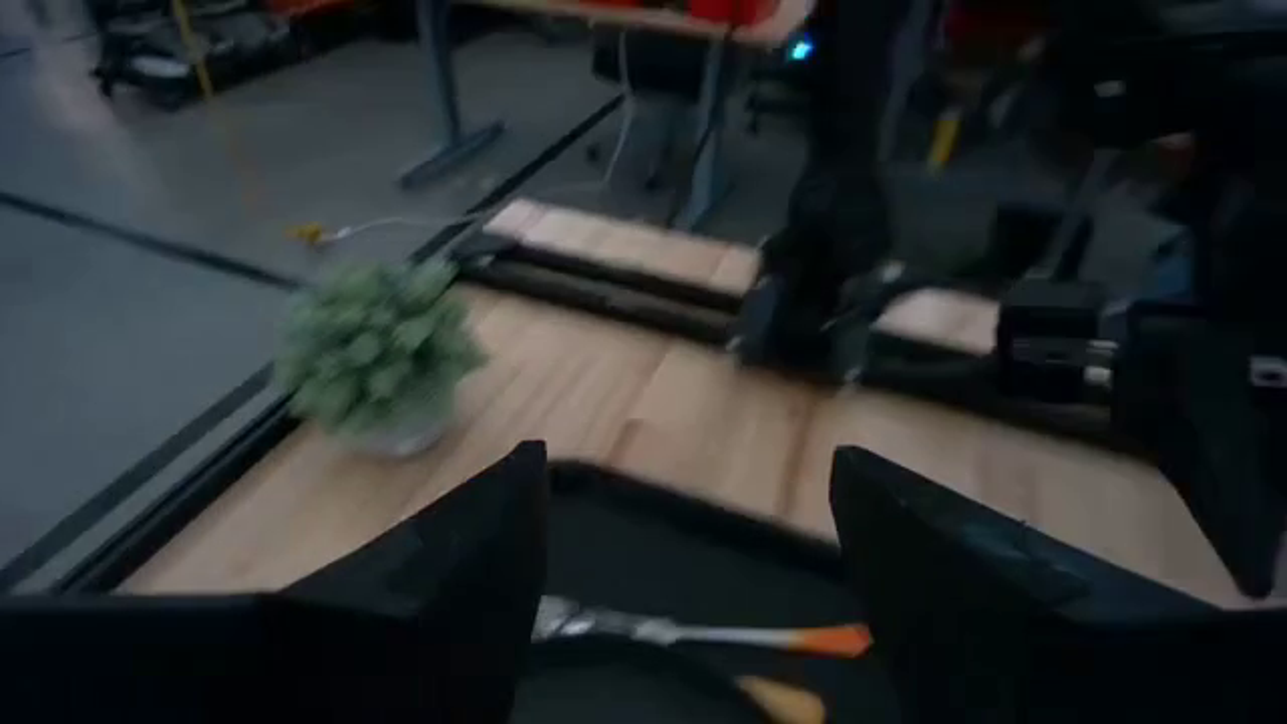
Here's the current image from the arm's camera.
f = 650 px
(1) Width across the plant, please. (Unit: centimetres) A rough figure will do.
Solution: 13 cm wide.
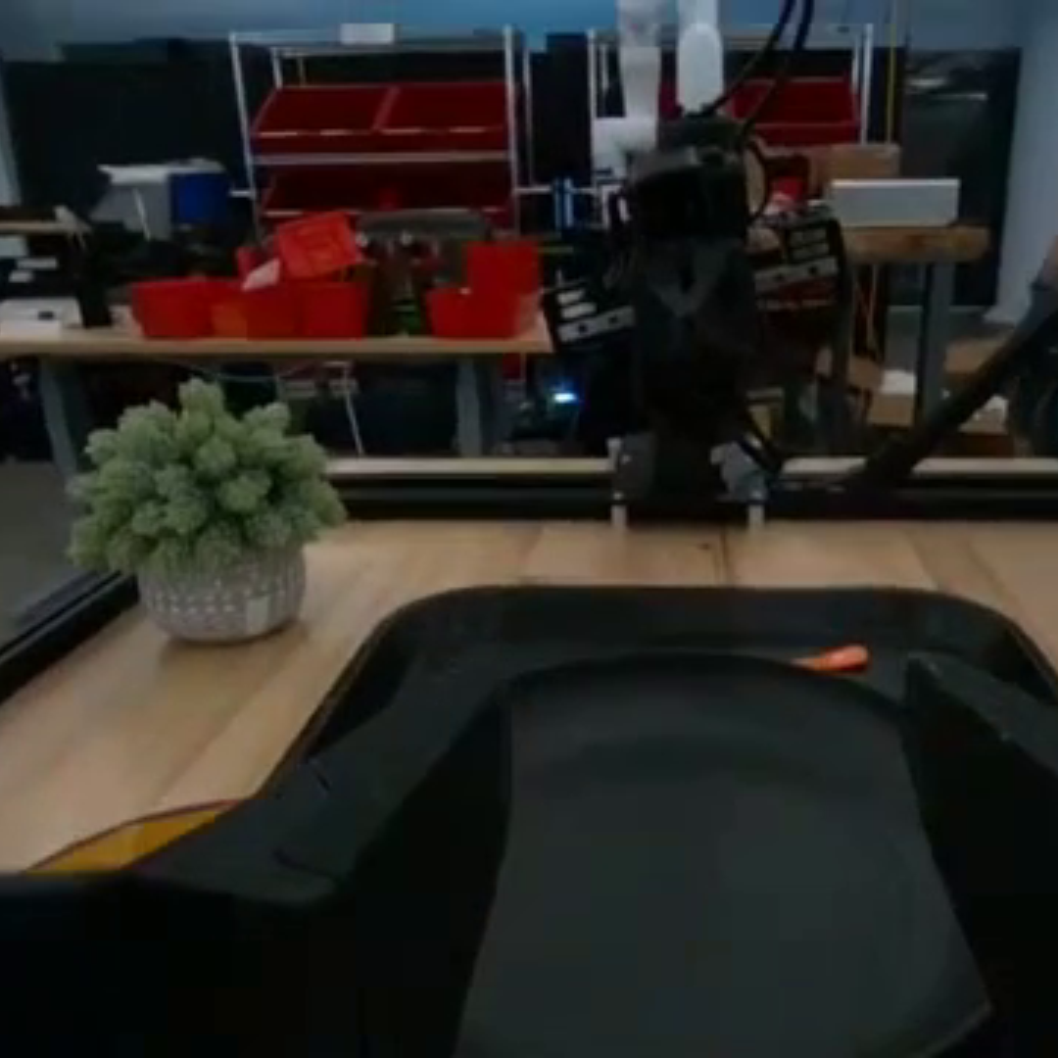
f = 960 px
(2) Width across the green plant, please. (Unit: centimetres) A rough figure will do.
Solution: 13 cm wide.
